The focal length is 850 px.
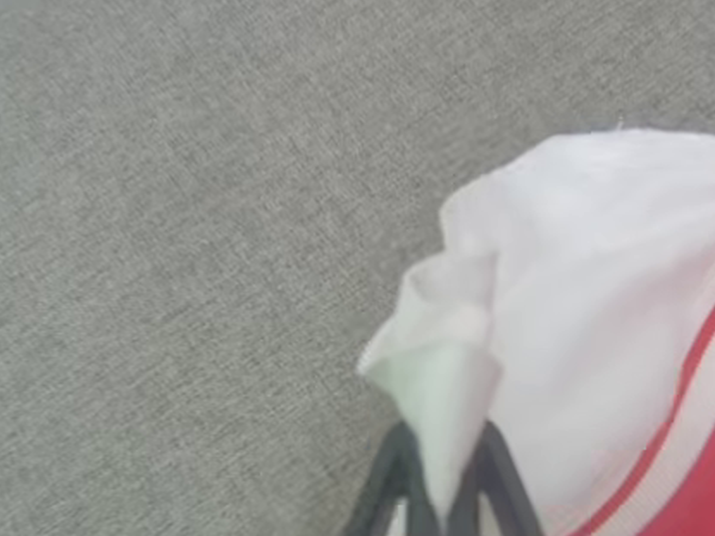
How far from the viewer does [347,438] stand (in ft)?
0.661

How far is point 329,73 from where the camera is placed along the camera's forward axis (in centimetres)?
25.0

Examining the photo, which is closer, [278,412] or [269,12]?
[278,412]

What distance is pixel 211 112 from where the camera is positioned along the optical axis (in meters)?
0.252

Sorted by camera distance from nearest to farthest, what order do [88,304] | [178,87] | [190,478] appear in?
[190,478]
[88,304]
[178,87]

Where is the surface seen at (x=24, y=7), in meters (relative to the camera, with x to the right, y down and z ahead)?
(-0.103, -0.081, 0.293)

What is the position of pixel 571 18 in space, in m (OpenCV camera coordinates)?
(0.061, -0.071, 0.243)

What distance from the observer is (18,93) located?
0.273m

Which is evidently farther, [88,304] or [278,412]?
[88,304]

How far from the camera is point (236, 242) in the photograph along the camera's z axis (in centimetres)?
23.1

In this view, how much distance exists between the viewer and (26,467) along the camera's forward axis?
21.4cm

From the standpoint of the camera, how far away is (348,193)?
23.1 cm

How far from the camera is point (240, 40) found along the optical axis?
26.3 cm

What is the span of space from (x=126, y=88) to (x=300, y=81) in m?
0.052

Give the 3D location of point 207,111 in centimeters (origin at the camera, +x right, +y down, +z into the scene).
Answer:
(-4.1, -4.3, 25.3)

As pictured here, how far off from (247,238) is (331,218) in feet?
0.075

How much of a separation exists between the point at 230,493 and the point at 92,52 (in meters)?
0.146

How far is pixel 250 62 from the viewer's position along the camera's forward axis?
258 mm

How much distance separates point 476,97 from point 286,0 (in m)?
0.069

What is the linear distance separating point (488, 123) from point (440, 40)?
32 mm

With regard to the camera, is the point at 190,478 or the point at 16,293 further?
the point at 16,293

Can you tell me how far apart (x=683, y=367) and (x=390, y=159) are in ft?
0.315

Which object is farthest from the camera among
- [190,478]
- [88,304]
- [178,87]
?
[178,87]
